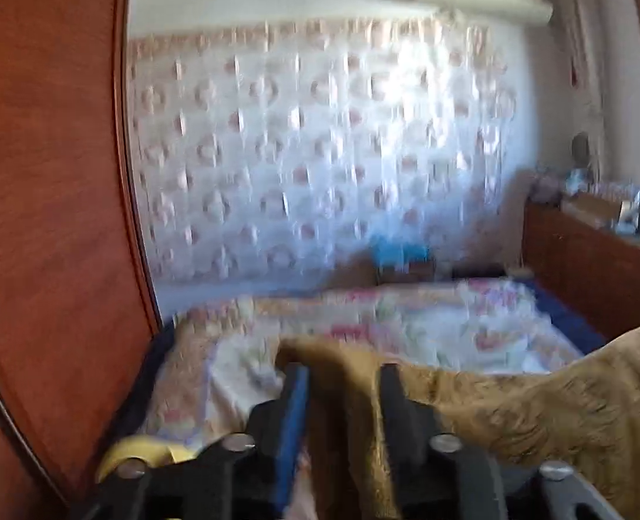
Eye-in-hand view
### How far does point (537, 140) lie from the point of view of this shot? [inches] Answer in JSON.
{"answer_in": 75.0}

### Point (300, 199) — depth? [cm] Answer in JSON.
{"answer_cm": 191.9}

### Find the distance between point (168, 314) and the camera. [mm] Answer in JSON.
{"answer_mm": 2029}

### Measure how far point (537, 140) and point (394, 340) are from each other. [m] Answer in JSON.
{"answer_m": 1.738}

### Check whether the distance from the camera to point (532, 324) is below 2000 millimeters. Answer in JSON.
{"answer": true}

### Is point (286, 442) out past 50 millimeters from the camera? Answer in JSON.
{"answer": true}

